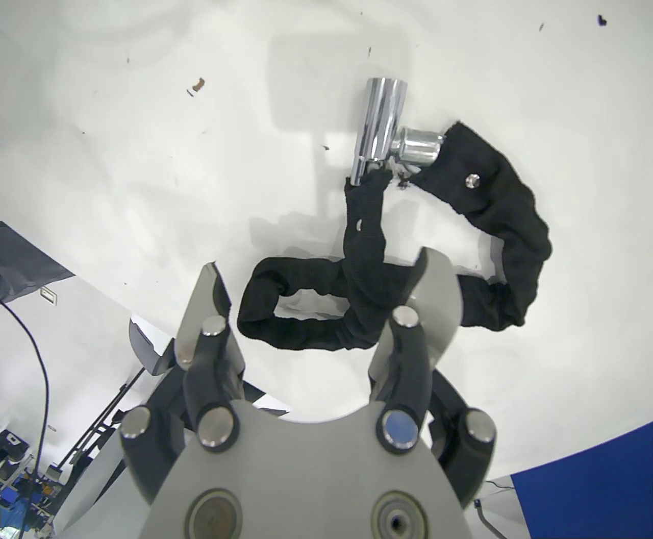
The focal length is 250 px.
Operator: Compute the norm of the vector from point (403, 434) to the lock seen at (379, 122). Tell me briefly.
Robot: Going straight from point (403, 434) to the lock seen at (379, 122) covers 0.119m.
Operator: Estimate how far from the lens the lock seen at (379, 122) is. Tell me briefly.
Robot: The camera is separated from the lock seen at (379, 122) by 0.112m.
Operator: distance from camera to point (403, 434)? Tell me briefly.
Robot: Point (403, 434) has a depth from the camera of 0.055m.
